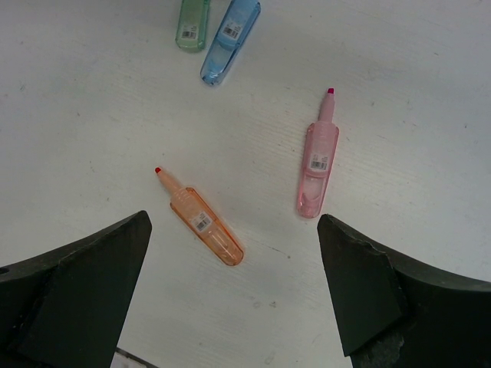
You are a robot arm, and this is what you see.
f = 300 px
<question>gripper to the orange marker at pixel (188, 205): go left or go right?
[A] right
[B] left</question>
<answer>[B] left</answer>
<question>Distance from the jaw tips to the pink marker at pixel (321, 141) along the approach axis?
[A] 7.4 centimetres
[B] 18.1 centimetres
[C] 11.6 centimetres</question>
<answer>[C] 11.6 centimetres</answer>
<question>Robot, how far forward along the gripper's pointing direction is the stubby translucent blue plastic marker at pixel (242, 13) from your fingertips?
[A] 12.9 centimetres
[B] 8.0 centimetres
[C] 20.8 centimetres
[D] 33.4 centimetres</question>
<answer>[C] 20.8 centimetres</answer>
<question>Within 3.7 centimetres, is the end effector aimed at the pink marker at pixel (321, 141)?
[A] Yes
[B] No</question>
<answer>[B] No</answer>
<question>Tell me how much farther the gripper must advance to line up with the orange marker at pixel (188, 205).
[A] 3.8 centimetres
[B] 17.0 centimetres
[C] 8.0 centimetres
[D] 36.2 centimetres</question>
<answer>[C] 8.0 centimetres</answer>
